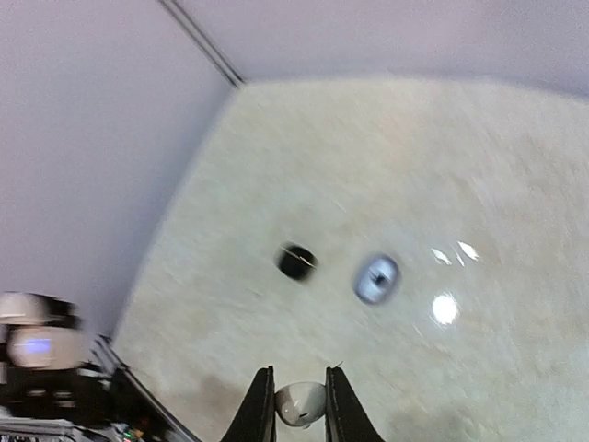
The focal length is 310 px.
depth to the black case located at (296,262) (cm) = 43.6
the black case located at (296,262) width (cm) = 5.2
true distance the blue-grey case located at (376,279) to the small white earbud located at (303,403) (cm) = 30.0
